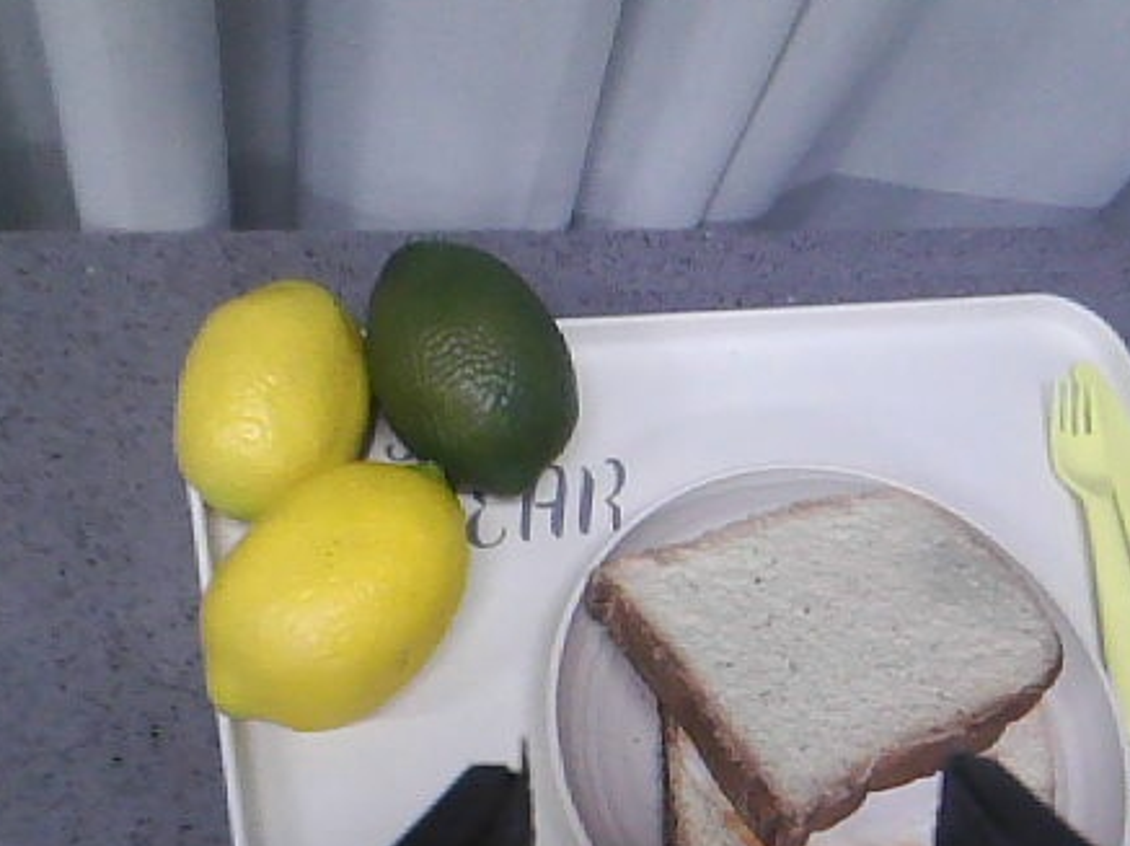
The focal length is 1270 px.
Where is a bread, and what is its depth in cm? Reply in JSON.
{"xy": [839, 642], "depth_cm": 39.1}
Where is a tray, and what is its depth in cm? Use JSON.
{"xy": [919, 394], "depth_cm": 52.4}
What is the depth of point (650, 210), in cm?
51.4
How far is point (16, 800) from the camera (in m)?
0.352
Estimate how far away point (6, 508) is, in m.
0.388
